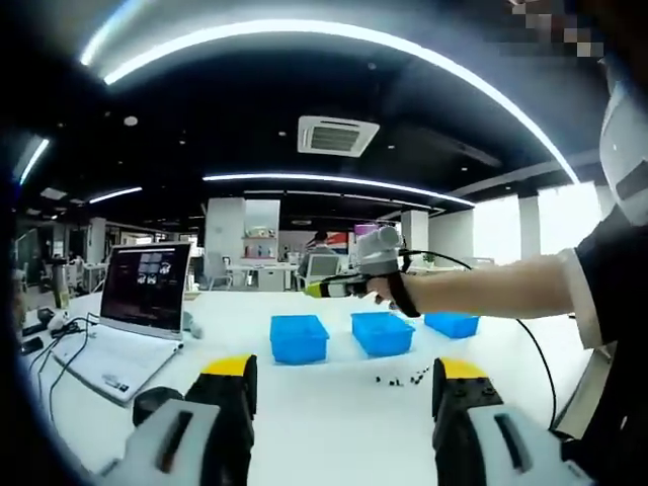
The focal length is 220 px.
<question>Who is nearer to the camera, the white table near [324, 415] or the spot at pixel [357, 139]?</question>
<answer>The white table near [324, 415].</answer>
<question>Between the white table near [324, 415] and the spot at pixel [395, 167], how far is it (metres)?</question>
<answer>3.70 meters.</answer>
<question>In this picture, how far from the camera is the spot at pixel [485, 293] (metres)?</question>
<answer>0.25 meters.</answer>
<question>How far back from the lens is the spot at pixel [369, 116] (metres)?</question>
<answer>2.02 meters.</answer>
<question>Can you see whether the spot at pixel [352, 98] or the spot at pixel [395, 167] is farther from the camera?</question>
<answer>The spot at pixel [395, 167].</answer>
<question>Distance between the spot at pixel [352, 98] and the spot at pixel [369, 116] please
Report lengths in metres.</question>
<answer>0.36 meters.</answer>
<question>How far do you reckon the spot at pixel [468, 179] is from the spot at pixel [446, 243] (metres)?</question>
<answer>1.78 meters.</answer>
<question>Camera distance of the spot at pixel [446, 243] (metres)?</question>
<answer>4.71 meters.</answer>
